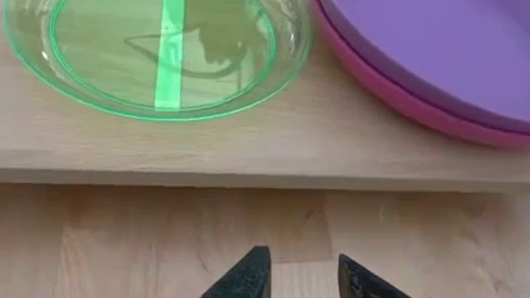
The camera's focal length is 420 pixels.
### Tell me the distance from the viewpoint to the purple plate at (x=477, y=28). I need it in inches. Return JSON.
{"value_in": 10}

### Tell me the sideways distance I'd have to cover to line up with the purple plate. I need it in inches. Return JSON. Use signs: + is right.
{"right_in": 5}

